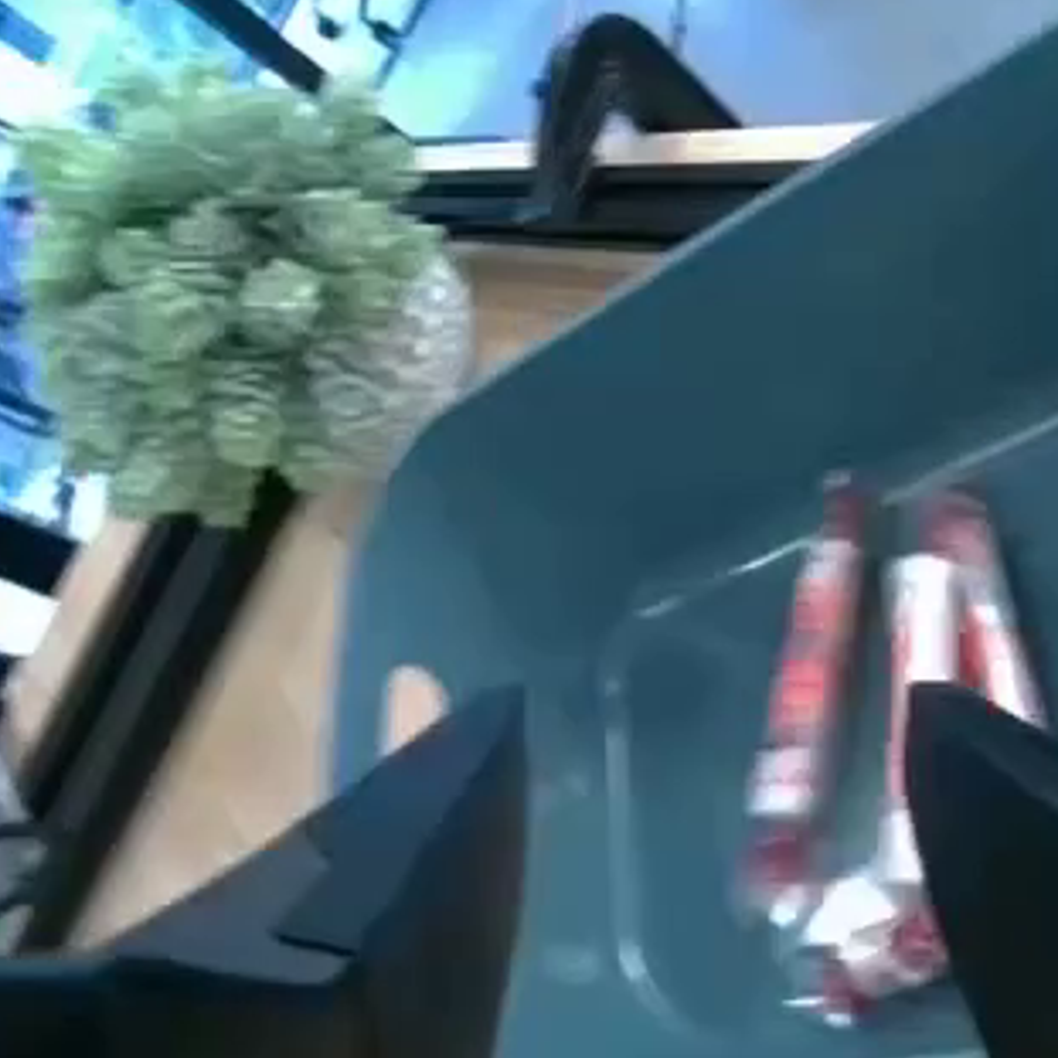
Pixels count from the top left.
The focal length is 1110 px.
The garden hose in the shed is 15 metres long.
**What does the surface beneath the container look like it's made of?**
It looks like light-coloured wood.

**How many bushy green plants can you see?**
Just one

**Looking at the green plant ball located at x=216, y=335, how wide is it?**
11.8 cm

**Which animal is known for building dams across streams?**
The beaver

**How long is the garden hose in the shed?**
15 metres

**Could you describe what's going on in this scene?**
Dark gripper jaws reach over a teal container holding a few slim red and white items. Beside it, a bushy pale green plant sits on a light wooden surface. The picture is blurry, and bright bluish areas show in the background.

